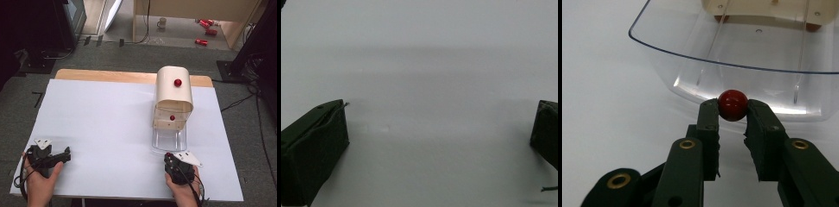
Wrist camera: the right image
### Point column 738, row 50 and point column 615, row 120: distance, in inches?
5.2

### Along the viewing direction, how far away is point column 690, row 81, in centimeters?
17.6

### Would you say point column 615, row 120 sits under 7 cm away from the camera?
no

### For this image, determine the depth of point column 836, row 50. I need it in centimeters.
16.2

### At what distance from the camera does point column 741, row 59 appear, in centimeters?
17.8

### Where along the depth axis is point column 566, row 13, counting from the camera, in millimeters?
285

